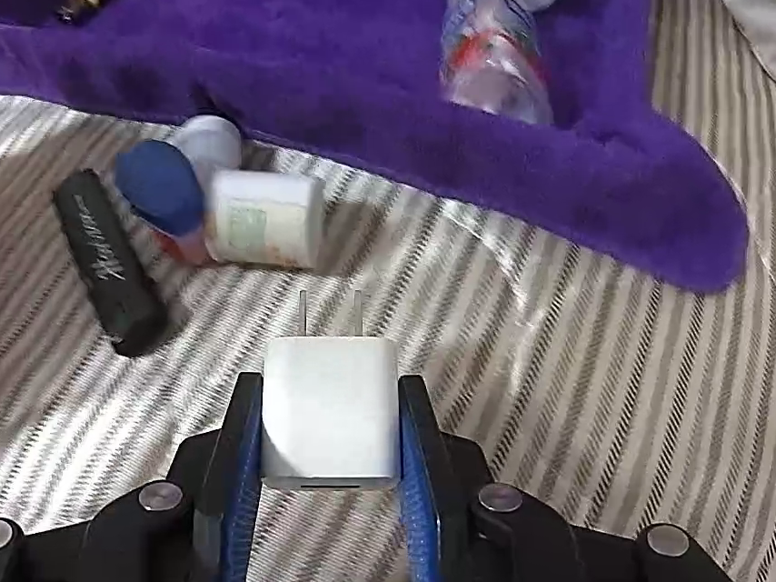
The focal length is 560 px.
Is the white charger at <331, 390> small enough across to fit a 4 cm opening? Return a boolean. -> true
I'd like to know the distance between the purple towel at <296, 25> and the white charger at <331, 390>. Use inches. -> 7.4 in
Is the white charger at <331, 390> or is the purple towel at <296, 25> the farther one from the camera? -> the purple towel
